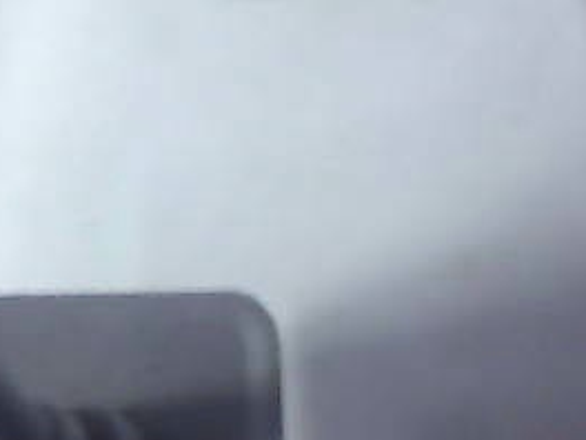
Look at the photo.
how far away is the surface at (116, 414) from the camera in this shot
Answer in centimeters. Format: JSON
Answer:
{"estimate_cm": 9.0}
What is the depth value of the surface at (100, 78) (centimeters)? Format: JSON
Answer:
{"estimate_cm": 21.2}
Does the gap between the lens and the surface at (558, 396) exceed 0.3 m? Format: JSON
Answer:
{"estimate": false}
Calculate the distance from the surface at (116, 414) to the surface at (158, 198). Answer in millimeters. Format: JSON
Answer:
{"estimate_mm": 111}
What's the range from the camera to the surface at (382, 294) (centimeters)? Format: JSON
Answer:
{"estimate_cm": 16.3}
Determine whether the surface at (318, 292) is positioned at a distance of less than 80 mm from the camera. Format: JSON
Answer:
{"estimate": false}
